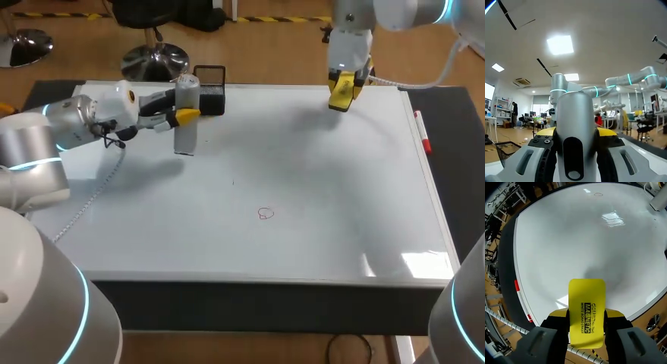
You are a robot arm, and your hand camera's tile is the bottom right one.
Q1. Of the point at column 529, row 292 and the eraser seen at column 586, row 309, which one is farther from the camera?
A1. The point at column 529, row 292

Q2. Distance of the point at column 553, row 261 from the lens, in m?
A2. 0.19 m

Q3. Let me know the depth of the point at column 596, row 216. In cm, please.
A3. 18 cm

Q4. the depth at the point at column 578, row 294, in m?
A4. 0.10 m

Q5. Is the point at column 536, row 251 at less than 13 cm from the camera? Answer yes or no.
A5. No

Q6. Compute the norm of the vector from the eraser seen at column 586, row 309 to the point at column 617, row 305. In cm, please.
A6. 11 cm

